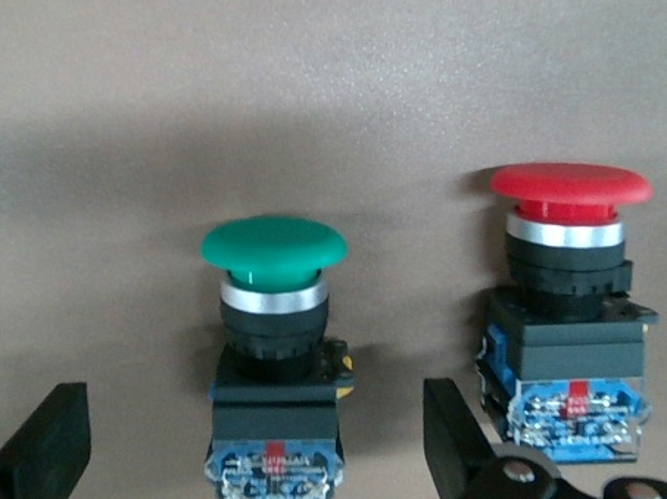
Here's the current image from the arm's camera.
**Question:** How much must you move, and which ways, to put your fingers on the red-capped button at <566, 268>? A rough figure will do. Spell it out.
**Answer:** right eight centimetres; up four centimetres; back two centimetres

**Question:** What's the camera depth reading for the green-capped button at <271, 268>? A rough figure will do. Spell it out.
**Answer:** fourteen centimetres

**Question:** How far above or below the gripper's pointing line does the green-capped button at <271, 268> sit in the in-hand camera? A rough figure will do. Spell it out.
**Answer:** up four centimetres

